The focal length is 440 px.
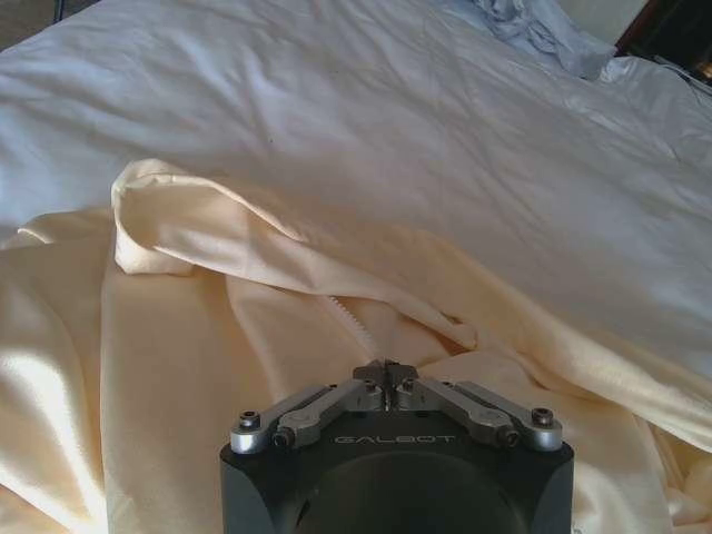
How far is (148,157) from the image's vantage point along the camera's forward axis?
34.2 cm

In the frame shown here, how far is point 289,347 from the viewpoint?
0.706 ft

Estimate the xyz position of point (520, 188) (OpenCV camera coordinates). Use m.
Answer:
(0.203, -0.107, 0.550)

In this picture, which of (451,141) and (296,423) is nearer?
(296,423)

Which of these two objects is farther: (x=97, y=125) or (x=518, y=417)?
(x=97, y=125)

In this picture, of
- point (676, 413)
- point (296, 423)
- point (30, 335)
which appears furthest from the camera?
point (676, 413)

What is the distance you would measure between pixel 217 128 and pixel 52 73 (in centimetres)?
13.7

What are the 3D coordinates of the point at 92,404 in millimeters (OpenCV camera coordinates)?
(-102, 50, 167)

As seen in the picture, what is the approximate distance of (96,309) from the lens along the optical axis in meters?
0.20

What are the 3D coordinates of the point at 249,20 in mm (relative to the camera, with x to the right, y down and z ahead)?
(-140, -327, 563)

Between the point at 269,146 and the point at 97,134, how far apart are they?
0.15m

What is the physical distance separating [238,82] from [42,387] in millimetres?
382

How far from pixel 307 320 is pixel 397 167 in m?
0.28

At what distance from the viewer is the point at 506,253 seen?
1.483ft

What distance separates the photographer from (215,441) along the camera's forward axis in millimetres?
164

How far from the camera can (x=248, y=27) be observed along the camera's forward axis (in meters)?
0.55

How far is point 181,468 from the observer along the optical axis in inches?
5.99

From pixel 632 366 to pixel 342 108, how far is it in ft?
1.24

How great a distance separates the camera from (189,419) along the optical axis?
0.548 feet

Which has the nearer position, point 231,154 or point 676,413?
point 676,413

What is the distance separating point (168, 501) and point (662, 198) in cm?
81.0

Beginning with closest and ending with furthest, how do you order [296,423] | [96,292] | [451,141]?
1. [296,423]
2. [96,292]
3. [451,141]

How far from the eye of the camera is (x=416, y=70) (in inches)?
26.55
